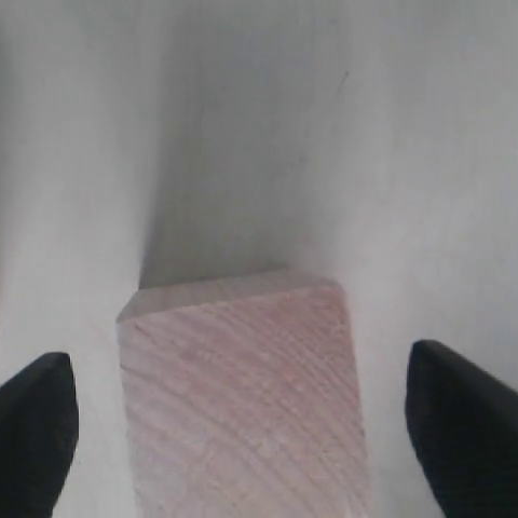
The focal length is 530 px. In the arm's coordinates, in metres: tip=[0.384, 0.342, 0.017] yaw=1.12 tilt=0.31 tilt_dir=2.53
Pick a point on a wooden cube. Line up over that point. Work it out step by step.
Wooden cube: pixel (240, 380)
Going straight down, the gripper lands at: (239, 388)
Error right in the picture ≈ -0.001 m
Error up in the picture ≈ 0.005 m
Picture right, in the arm's axes = (cos(yaw), sin(yaw)) = (cos(1.12), sin(1.12)) = (0.436, 0.900)
Picture up, in the arm's axes = (-sin(yaw), cos(yaw)) = (-0.900, 0.436)
Move = error right × picture right + error up × picture up = -0.001 × (0.436, 0.900) + 0.005 × (-0.900, 0.436) = (-0.005, 0.001) m
New position = tip + move = (0.384, 0.342) + (-0.005, 0.001) = (0.379, 0.343) m
Distance to move = √((-0.005)² + 0.001²) = 0.005 m
Lined up before moving (within 0.02 m)? 0.005 < 0.02, so yes
